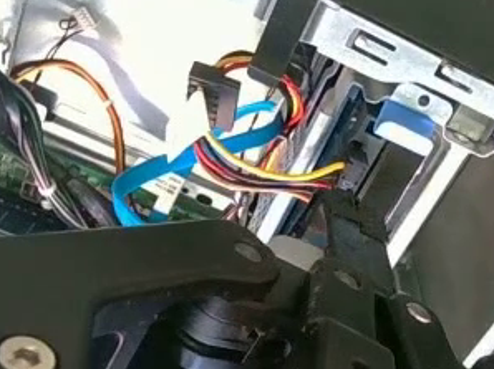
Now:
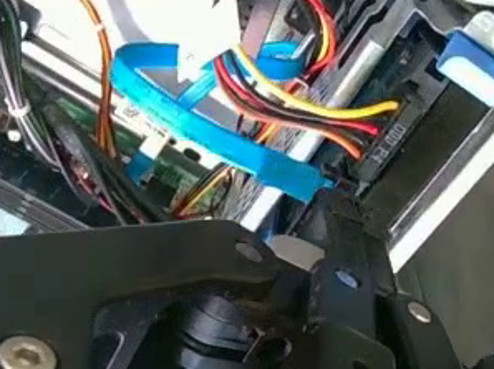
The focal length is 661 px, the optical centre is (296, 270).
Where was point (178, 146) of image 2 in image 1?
[190, 193]
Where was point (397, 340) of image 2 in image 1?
on the gripper
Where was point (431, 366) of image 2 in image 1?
on the gripper
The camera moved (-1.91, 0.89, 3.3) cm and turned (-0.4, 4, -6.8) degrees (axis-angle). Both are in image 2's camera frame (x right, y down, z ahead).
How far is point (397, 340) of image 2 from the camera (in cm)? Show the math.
Match in image 1: it moves with the camera, so can't triangulate
Depth by eye ≈ 11.7 cm
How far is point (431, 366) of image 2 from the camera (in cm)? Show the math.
Match in image 1: it moves with the camera, so can't triangulate
Depth by eye ≈ 10.9 cm
